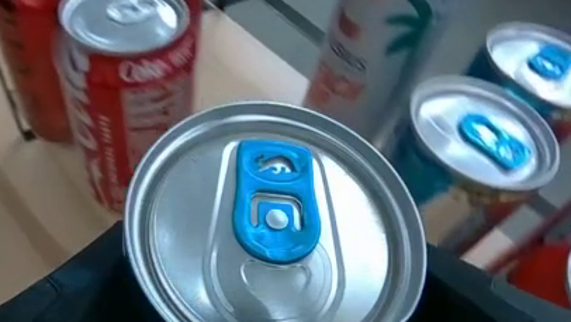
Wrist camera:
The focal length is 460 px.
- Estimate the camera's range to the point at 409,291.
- 7.7 cm or so.
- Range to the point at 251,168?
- Close to 8.2 cm.
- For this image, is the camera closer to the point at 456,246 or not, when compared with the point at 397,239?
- no
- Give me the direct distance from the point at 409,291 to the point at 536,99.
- Straight line: 14.2 cm.
